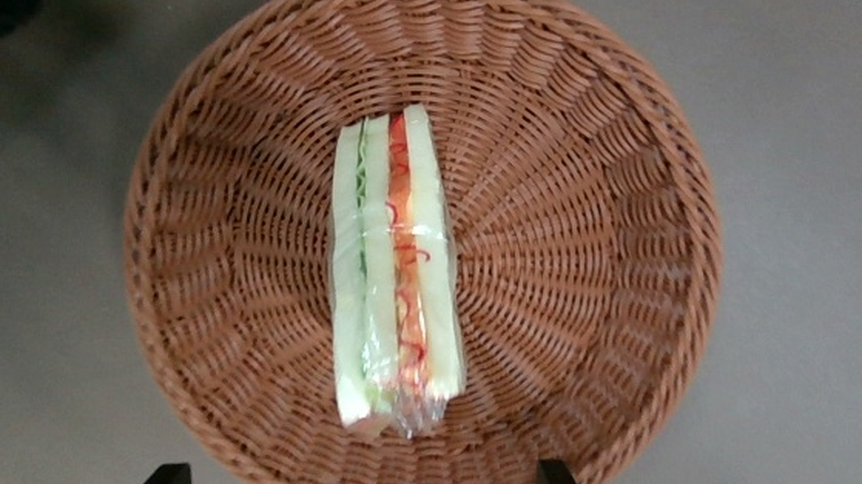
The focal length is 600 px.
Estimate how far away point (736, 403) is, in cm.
36.5
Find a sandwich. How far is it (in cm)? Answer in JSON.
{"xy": [395, 275], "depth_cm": 24.6}
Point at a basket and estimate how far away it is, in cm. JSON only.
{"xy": [599, 244], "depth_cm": 33.0}
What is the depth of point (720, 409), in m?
0.37
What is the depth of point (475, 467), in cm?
33.9
